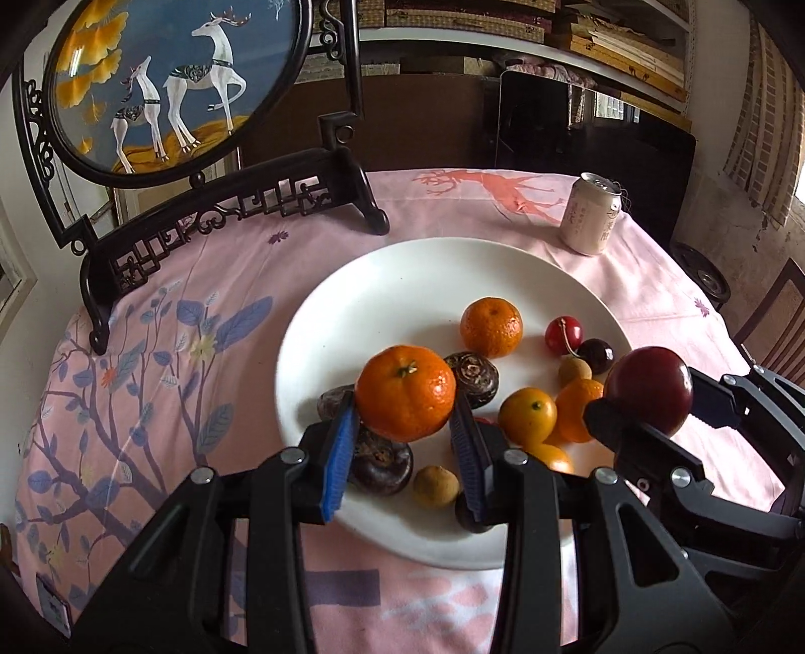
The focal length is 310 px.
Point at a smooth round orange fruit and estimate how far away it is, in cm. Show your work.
Position in the image: (406, 385)
Endpoints: (362, 371), (449, 414)
Size in the image = sqrt((449 - 362)^2 + (414 - 371)^2) = 97 px
True size: about 3.5 cm
Distance = focal length * true size / size in the image = 310 * 3.5 / 97 = 11.2 cm
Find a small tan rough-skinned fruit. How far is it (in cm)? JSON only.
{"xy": [437, 487], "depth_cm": 14.0}
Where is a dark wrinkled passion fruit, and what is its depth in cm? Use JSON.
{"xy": [476, 373], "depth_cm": 18.7}
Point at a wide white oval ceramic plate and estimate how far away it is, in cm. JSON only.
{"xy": [409, 292], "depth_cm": 25.9}
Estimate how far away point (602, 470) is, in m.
0.065
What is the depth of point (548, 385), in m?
0.205
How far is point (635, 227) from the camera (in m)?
0.373
